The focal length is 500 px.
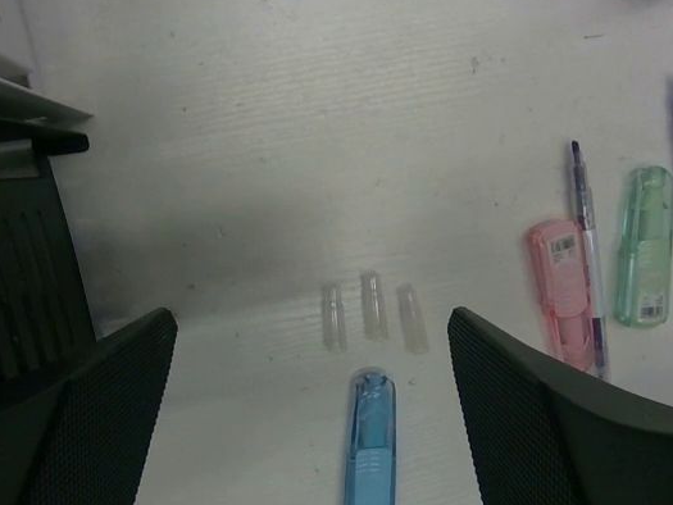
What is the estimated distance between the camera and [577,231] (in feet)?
0.83

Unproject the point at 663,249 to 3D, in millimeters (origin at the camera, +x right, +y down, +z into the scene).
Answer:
(172, -2, 261)

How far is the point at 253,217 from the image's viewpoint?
0.23 metres

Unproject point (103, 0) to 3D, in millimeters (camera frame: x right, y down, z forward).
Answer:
(-98, -106, 210)

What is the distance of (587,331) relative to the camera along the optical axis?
0.870ft

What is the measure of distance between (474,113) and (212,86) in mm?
125

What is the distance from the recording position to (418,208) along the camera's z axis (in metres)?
0.25

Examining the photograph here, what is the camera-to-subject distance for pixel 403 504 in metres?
0.27

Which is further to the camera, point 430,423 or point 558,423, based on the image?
point 430,423

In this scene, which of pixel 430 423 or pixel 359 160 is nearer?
pixel 359 160

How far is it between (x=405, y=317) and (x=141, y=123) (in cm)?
15.5

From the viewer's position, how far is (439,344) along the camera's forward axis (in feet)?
0.85

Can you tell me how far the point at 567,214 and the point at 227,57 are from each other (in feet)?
0.61

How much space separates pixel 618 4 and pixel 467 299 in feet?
0.54

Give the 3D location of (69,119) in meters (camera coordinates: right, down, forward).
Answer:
(-0.109, -0.054, 0.203)

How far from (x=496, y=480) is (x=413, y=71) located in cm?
18.5

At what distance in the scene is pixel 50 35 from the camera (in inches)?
8.23

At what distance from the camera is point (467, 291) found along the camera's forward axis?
0.26m

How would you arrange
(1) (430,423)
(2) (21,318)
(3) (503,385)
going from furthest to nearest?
1. (1) (430,423)
2. (2) (21,318)
3. (3) (503,385)

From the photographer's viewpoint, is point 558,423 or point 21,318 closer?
point 558,423

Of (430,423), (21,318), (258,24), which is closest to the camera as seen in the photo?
(21,318)

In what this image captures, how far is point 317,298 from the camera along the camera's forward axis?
24.6 centimetres
